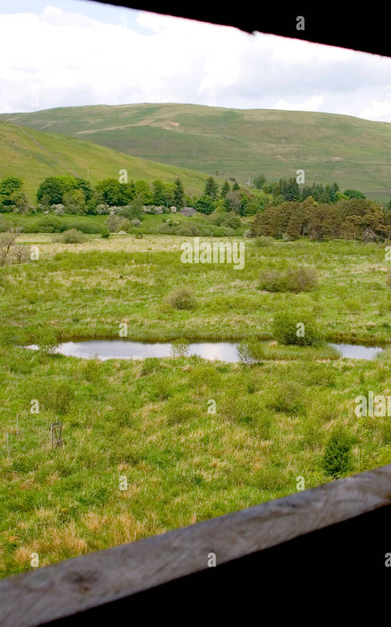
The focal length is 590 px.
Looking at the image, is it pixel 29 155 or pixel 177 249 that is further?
pixel 29 155

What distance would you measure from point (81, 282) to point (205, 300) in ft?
31.2

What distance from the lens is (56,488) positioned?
45.1 ft

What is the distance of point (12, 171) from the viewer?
66785mm

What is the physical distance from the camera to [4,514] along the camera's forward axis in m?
12.5

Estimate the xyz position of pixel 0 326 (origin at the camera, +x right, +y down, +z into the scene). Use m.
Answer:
(-10.09, 0.65, 30.95)

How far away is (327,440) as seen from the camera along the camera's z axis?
15.7 metres

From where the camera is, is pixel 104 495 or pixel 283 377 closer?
pixel 104 495

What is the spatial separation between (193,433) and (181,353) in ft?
29.1

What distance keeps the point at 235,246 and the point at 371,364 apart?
32.0m

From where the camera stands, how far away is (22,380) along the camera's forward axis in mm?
22176

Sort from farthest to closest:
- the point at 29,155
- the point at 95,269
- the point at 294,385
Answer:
the point at 29,155
the point at 95,269
the point at 294,385

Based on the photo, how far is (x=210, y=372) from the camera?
22.0 metres

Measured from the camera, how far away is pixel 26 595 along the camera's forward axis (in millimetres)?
887

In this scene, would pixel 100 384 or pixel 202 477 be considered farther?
pixel 100 384

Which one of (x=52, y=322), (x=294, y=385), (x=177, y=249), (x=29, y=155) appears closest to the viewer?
(x=294, y=385)

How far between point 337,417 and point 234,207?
170ft

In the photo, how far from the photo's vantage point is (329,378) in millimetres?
21530

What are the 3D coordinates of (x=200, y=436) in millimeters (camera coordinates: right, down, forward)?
(148, 3477, 16906)

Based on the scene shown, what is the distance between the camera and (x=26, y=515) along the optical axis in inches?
490

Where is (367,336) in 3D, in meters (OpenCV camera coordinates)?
(8.50, 1.13, 29.01)

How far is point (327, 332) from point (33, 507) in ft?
65.2

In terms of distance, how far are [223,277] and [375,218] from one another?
1534 cm
